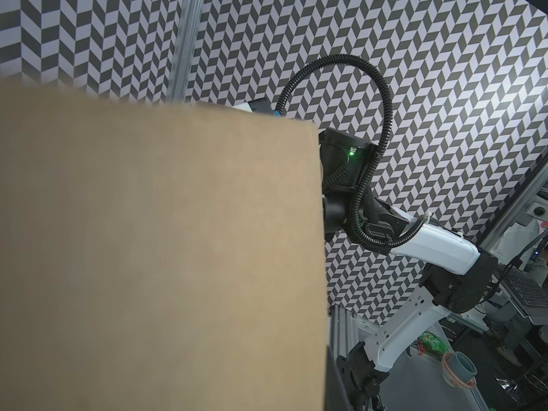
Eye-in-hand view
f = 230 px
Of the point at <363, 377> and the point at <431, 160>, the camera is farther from the point at <431, 160>.
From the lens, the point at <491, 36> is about 528mm away.
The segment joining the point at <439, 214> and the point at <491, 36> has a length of 443mm.
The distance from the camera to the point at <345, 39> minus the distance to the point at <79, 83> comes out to 91mm.
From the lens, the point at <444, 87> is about 575mm away.
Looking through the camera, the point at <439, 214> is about 659mm away.
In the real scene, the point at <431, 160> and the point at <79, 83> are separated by 838mm, point to point.
